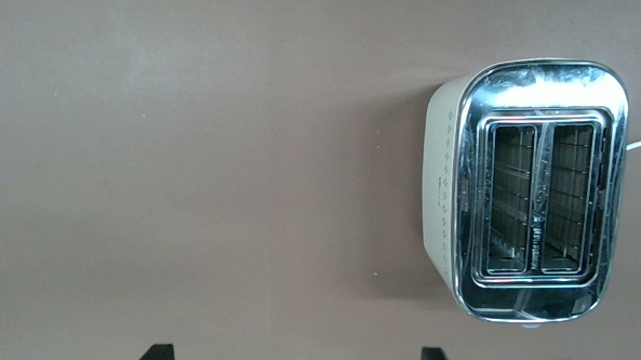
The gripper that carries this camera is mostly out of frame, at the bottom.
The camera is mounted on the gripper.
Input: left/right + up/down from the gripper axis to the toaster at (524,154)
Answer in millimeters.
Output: It's 197 millimeters to the right and 80 millimeters up.
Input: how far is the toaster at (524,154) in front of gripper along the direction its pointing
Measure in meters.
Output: Still 0.238 meters.
